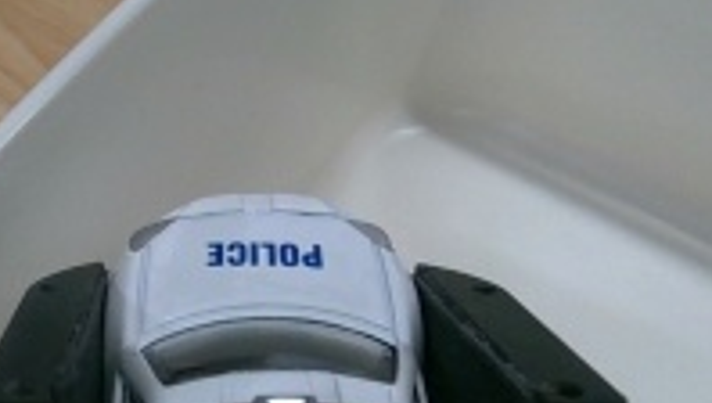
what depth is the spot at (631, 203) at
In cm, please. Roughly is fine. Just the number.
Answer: 20
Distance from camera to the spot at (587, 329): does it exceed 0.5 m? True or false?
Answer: False.
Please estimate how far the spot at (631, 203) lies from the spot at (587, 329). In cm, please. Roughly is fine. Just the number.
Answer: 3
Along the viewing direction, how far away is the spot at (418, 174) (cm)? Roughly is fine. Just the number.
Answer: 21
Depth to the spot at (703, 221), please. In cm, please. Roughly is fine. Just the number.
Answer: 20
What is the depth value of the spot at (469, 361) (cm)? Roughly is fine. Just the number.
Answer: 9
